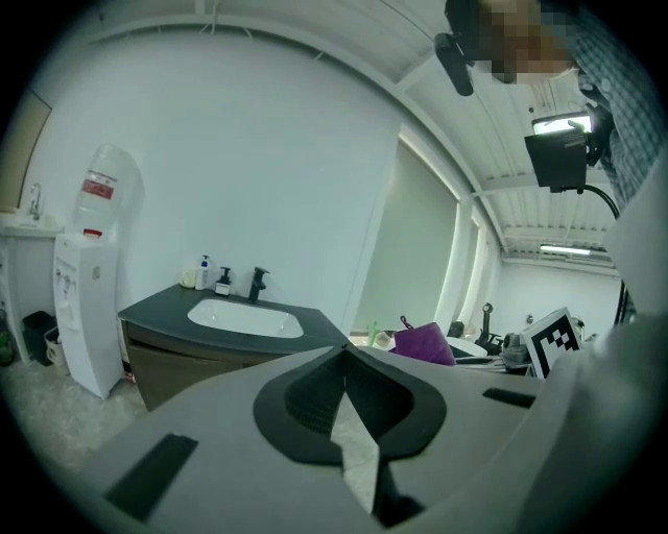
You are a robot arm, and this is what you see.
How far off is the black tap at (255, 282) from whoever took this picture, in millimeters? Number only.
723
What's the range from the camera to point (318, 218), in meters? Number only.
0.939
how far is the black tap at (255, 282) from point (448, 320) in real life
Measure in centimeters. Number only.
269.4
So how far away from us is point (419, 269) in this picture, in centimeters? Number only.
169.1
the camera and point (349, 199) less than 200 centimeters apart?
yes
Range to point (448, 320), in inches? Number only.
84.4
